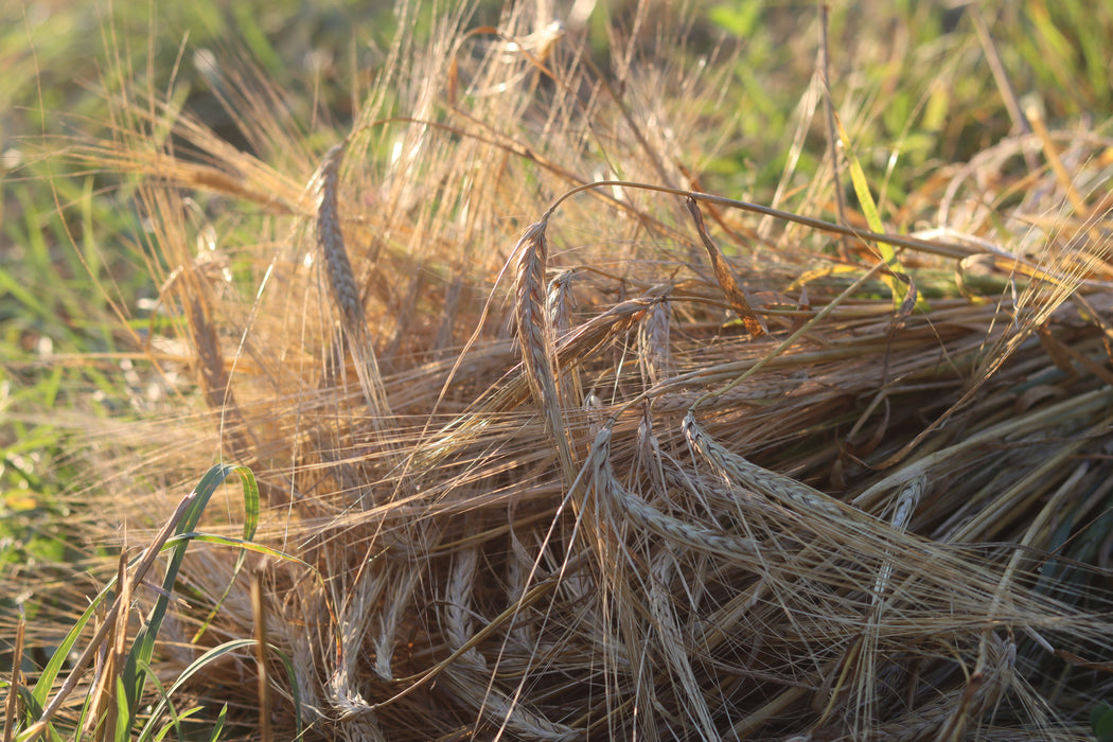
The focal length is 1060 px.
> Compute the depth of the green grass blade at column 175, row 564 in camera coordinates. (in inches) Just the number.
18.0
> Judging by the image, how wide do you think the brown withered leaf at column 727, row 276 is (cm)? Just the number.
0.8
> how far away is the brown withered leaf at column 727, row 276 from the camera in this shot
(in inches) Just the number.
19.6
